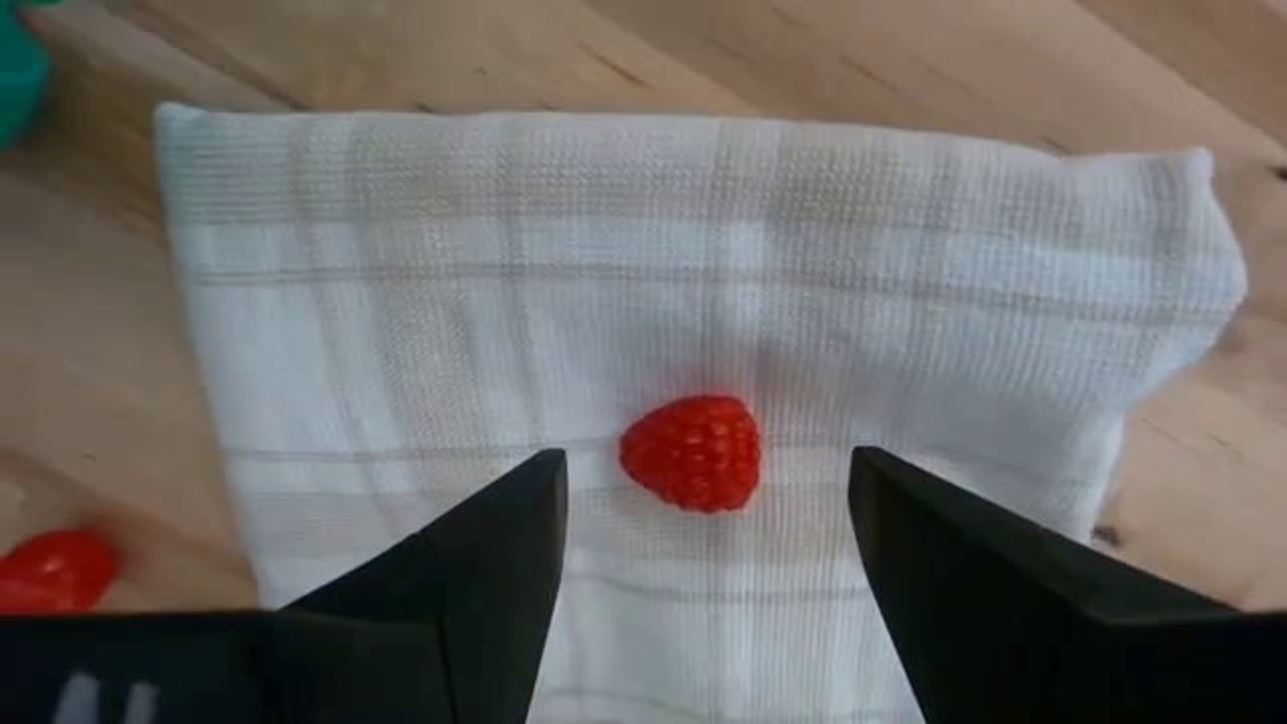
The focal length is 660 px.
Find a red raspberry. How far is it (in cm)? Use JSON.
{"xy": [690, 445], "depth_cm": 12.5}
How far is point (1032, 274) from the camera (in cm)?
11.0
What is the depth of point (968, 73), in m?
0.127
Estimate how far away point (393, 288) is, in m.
0.124
